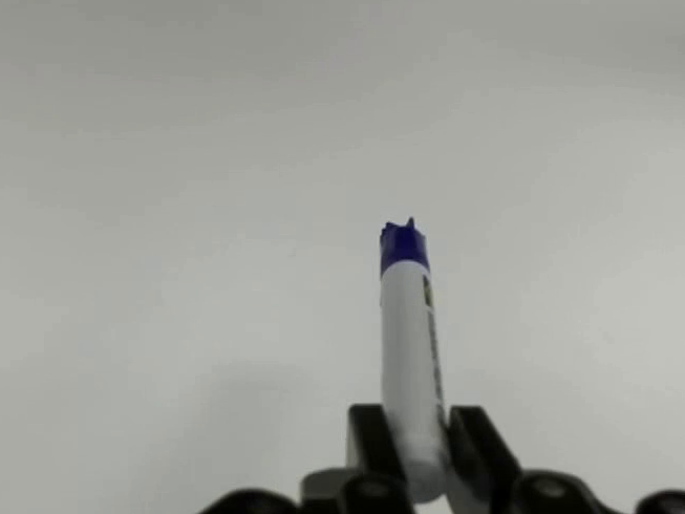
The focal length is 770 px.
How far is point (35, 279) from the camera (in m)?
0.369
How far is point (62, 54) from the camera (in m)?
0.389
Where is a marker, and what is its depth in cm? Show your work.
Position in the image: (411, 371)
Endpoints: (382, 364), (437, 358)
Size in pixels = √((437 − 382)² + (364 − 358)²) = 55 px
Physical size ≈ 1.4 cm
Distance from the camera = focal length × physical size / size in pixels = 770 × 1.4 / 55 = 19.6 cm
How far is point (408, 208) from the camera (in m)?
0.421
